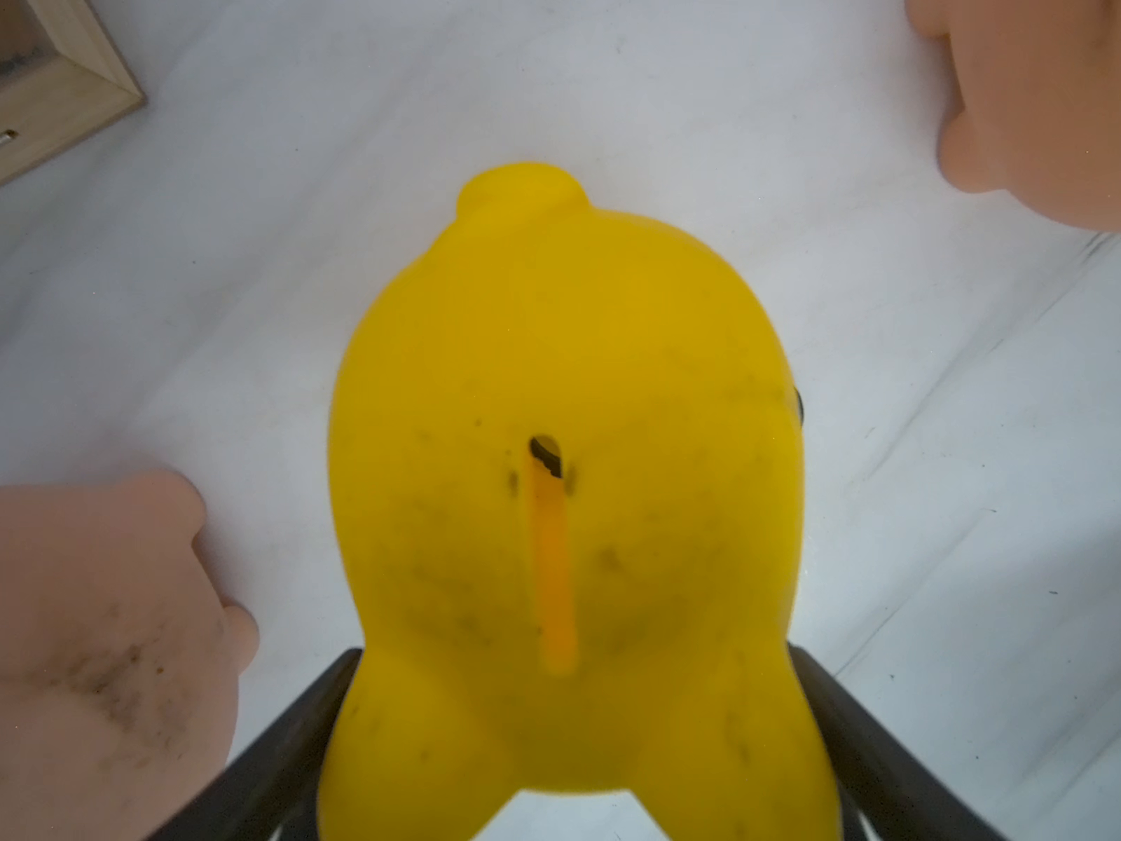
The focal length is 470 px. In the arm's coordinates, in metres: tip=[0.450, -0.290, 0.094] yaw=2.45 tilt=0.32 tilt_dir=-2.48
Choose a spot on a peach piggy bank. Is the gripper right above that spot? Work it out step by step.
Peach piggy bank: at (78, 646)
Spot straight below the gripper: (575, 676)
Gap right in the picture ≈ -0.112 m
Gap up in the picture ≈ -0.002 m
Picture right, in the arm's axes = (cos(yaw), sin(yaw)) = (cos(2.45), sin(2.45)) = (-0.770, 0.638)
Picture up, in the arm's axes = (-sin(yaw), cos(yaw)) = (-0.638, -0.770)
Move = gap right × picture right + gap up × picture up = -0.112 × (-0.770, 0.638) + (-0.002) × (-0.638, -0.770) = (0.088, -0.070) m
Target = tip + move = (0.450, -0.290) + (0.088, -0.070) = (0.538, -0.360) m
Distance to move = √(0.088² + (-0.070)²) = 0.112 m
Lined up (within 0.02 m)? 0.112 ≥ 0.02, so no
